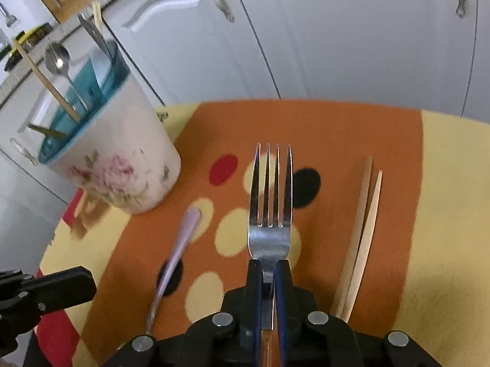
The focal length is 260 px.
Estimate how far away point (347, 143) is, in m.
0.205
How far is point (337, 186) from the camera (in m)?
0.188
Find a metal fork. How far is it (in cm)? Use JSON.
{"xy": [267, 239], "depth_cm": 13.4}
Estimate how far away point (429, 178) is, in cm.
16.3
